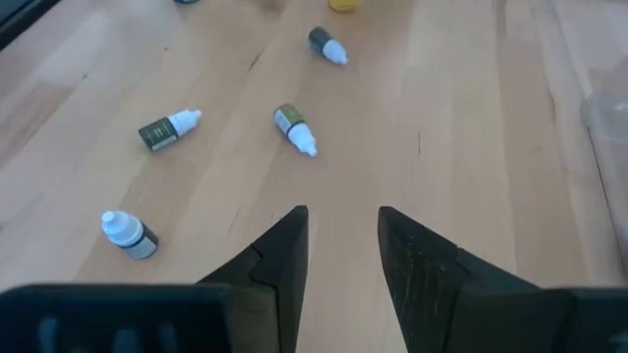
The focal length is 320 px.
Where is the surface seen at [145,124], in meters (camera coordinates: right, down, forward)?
(-0.136, -0.043, 0.258)

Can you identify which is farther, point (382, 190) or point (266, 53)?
point (266, 53)

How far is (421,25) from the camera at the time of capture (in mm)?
347

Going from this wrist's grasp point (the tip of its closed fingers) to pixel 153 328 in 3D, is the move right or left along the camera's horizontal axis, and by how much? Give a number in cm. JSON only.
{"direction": "left", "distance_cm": 2.8}

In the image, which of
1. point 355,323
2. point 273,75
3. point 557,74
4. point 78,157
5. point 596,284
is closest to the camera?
point 355,323

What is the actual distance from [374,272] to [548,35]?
34.6 cm

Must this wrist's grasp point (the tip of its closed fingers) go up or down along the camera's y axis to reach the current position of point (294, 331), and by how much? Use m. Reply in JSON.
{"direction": "down", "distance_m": 0.022}

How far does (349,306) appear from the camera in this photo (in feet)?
0.643

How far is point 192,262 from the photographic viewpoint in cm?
20.4

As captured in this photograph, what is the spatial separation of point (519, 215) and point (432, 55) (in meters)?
0.180

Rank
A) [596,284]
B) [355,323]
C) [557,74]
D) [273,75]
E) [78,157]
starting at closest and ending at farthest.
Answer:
[355,323], [596,284], [78,157], [273,75], [557,74]

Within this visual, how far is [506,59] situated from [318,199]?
259 millimetres

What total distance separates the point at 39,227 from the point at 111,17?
0.233m

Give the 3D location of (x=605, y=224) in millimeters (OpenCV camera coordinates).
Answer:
(220, 36, 235)

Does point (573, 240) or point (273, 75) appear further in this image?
point (273, 75)

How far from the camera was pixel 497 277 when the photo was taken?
6.3cm

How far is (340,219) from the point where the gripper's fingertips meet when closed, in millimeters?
117

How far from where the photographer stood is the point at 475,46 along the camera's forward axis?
33.4 centimetres

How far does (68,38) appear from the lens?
0.306m

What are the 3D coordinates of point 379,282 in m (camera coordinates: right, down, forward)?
(0.043, 0.069, 0.204)

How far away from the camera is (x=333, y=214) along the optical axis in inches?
8.94

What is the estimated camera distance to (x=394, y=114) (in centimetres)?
27.9

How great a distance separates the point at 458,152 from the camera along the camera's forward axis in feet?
0.858

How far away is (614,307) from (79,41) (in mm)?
401

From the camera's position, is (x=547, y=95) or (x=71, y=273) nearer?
(x=71, y=273)

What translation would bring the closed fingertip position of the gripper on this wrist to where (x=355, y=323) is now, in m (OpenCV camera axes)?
(0.016, 0.070, 0.082)

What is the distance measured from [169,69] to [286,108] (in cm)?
12.6
